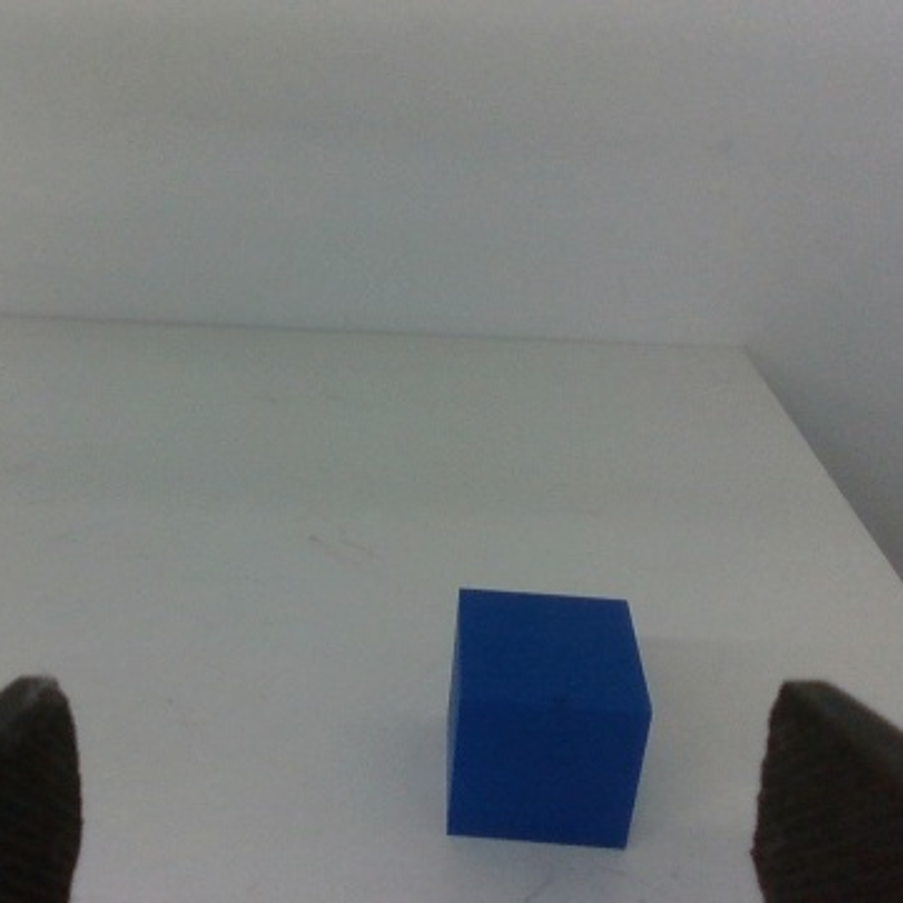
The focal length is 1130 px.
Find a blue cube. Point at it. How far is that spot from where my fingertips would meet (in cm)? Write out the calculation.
Where the fingertips would meet: at (419, 763), depth ≈ 11.9 cm
Blue cube: at (548, 711), depth ≈ 28.7 cm
Ahead = object depth - fingertip depth = 28.7 - 11.9 = 16.8 cm
Right of the fingertips ≈ 4.3 cm
Down from the fingertips ≈ 3.2 cm
Total distance = √(ahead² + right² + down²) = √(16.8² + 4.3² + 3.2²) = 17.6 cm
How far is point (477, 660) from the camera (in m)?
0.302
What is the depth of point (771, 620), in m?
0.411
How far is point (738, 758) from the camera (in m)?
0.348
